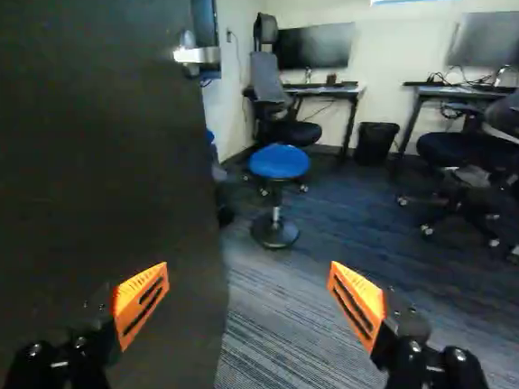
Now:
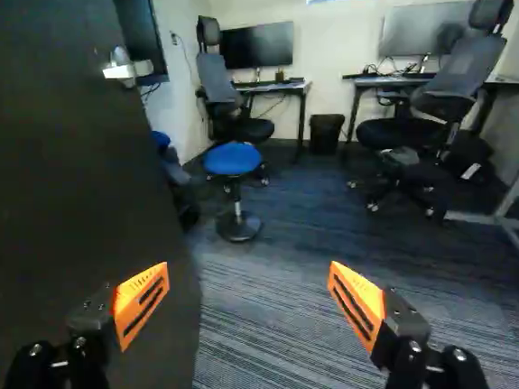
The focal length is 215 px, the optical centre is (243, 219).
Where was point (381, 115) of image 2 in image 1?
[443, 128]
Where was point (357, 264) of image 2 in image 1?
[401, 292]
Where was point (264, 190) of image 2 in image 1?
[303, 198]
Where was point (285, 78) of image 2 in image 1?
[337, 81]
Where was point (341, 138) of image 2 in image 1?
[393, 150]
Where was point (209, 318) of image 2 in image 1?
[237, 326]
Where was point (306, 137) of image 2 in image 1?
[353, 145]
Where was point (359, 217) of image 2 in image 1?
[408, 239]
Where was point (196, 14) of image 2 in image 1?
[255, 12]
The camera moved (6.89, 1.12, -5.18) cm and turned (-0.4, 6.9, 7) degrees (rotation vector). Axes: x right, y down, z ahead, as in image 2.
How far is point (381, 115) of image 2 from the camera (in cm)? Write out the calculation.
Same point in image 1: (443, 128)
Lens distortion: small
Corrected for the turn = (443, 128) rotated by (0.4, -6.9, -7) degrees = (389, 115)
Shift in x = 389 - 381 = 8 px, too small to triangulate
Depth by eye ≈ 238.8 cm
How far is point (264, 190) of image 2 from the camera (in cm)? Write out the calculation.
Same point in image 1: (303, 198)
Lens distortion: small
Corrected for the turn = (303, 198) rotated by (0.4, -6.9, -7) degrees = (273, 192)
Shift in x = 273 - 264 = 9 px, too small to triangulate
Depth by eye ≈ 200.6 cm
